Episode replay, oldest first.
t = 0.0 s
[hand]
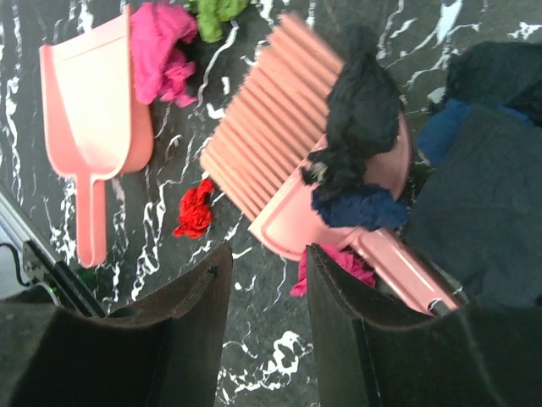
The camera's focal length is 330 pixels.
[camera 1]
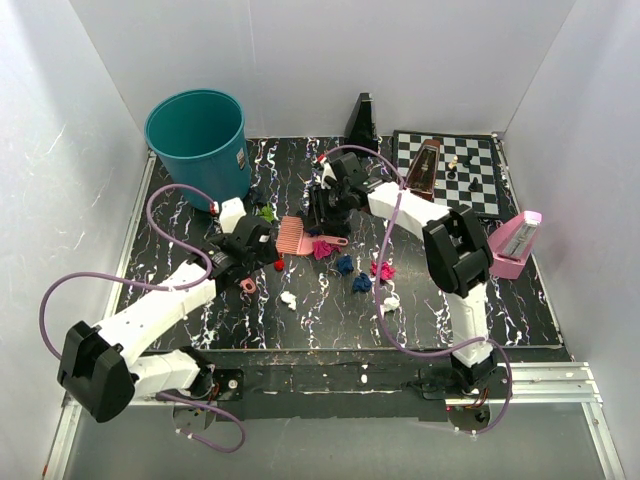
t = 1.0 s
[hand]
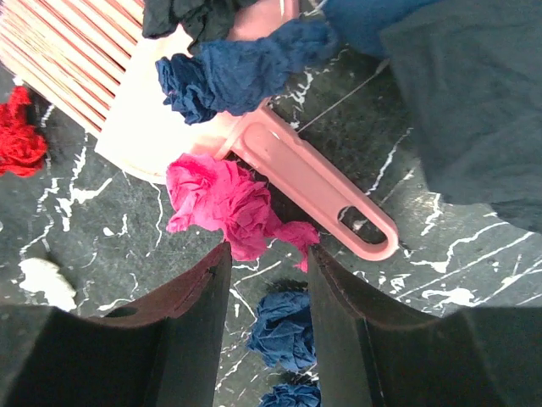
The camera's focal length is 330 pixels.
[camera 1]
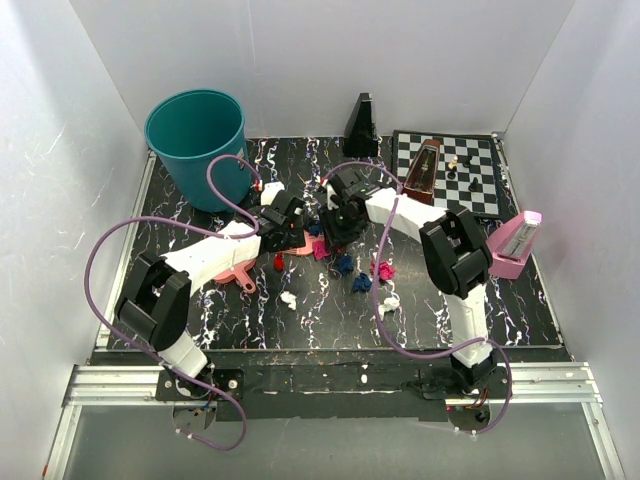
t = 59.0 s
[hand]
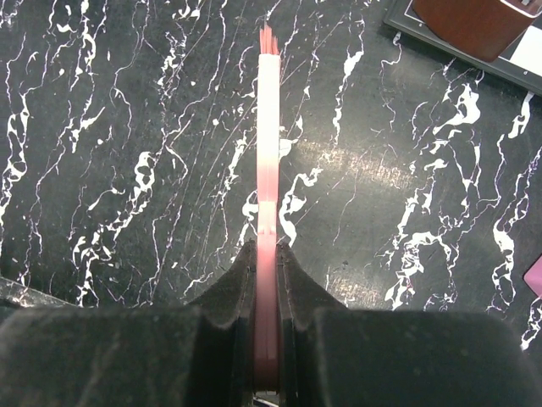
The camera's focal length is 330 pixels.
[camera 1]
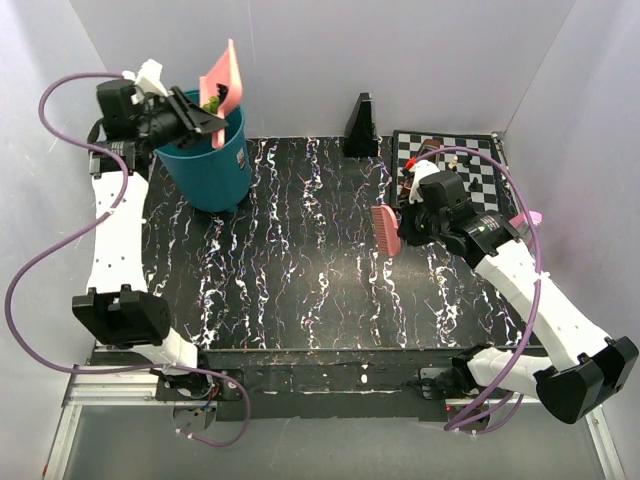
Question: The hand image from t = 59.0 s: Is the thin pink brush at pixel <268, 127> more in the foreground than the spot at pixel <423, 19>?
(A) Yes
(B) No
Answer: A

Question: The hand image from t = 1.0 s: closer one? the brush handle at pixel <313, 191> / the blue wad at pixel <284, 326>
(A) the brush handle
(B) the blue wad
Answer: A

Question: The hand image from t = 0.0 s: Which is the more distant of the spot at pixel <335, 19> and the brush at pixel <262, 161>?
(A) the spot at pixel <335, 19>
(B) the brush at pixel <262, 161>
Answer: B

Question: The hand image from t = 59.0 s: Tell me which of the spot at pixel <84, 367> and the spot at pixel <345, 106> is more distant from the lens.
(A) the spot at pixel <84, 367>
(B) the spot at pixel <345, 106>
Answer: B

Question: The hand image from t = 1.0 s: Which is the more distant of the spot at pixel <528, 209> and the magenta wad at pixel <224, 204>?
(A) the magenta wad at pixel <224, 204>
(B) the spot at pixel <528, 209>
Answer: A

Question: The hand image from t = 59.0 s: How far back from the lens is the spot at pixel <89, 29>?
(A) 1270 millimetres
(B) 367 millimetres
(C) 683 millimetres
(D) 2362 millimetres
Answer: B

